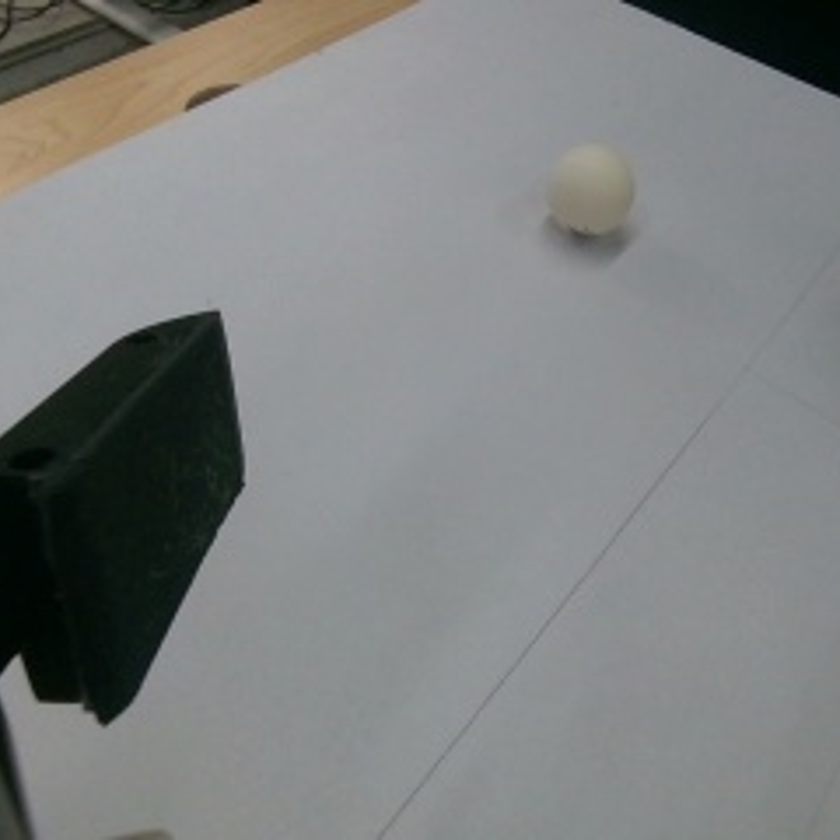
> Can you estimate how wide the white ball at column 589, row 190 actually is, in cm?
3.6 centimetres
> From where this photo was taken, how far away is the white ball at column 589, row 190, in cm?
32.9 centimetres
